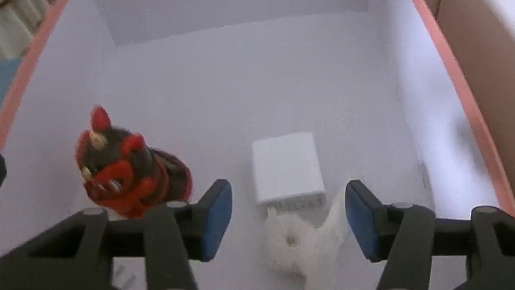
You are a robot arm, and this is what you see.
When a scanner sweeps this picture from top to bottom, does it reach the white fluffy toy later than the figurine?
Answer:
yes
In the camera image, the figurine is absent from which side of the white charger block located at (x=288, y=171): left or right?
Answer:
right
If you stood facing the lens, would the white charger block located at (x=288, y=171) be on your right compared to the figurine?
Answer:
no
